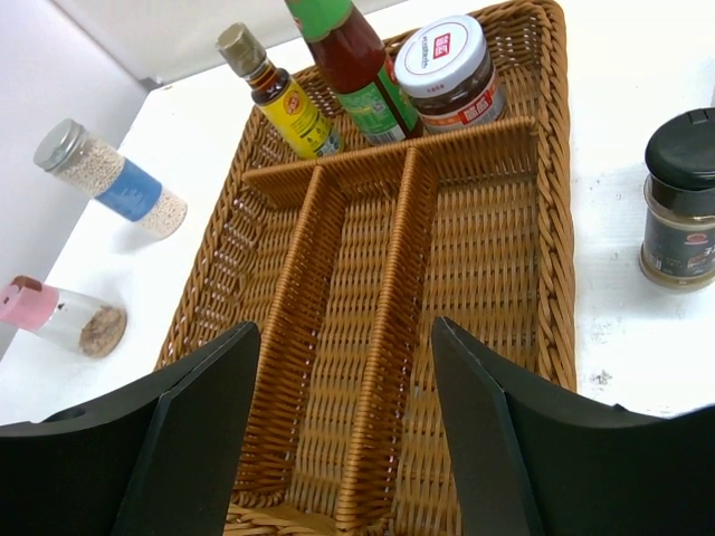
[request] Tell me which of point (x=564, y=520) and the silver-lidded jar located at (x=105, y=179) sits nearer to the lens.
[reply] Point (x=564, y=520) is nearer.
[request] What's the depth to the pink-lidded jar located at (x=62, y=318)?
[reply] That's 0.442 meters.
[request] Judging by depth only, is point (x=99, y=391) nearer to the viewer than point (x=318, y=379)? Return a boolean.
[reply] False
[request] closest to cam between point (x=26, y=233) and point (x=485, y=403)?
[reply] Point (x=485, y=403) is closer to the camera.
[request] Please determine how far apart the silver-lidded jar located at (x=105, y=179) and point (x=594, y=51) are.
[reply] 0.477 meters
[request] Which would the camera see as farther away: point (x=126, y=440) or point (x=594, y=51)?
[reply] My answer is point (x=594, y=51).
